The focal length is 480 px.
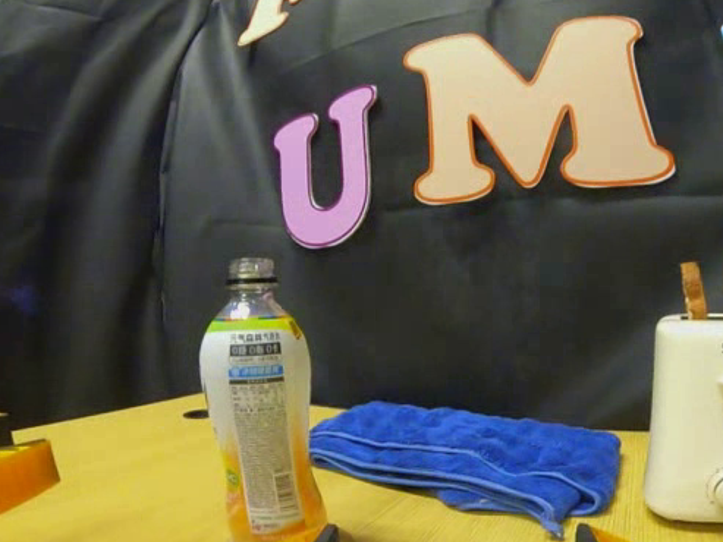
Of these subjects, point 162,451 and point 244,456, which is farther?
point 162,451

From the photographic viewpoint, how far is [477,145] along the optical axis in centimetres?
67.5

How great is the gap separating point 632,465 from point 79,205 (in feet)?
3.72

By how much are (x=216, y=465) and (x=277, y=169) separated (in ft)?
2.25

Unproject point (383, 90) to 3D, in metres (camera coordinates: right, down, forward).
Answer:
(0.024, -0.368, 0.792)

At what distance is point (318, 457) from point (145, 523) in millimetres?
212

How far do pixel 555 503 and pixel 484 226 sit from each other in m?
0.48

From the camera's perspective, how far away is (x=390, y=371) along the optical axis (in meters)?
0.78

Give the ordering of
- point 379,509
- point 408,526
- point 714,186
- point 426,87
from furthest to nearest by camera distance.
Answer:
point 426,87 > point 714,186 > point 379,509 > point 408,526

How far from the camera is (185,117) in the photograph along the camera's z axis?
106.8 cm

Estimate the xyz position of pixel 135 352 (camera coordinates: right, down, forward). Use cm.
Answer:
(-52.0, 18.5, 97.1)

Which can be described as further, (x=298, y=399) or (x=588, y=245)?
(x=588, y=245)

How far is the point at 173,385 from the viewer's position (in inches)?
39.33

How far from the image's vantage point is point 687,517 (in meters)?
0.24

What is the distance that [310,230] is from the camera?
894mm

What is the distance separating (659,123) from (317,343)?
2.338 feet

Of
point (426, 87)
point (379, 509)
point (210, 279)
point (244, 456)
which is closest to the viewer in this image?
point (244, 456)

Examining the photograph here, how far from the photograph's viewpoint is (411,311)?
756mm

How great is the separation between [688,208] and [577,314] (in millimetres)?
229

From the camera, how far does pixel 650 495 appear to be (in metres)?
0.27

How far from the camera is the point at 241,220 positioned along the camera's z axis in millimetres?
1001

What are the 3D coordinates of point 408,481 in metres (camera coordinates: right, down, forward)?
(0.036, 0.215, 0.386)

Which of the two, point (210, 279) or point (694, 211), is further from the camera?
point (210, 279)
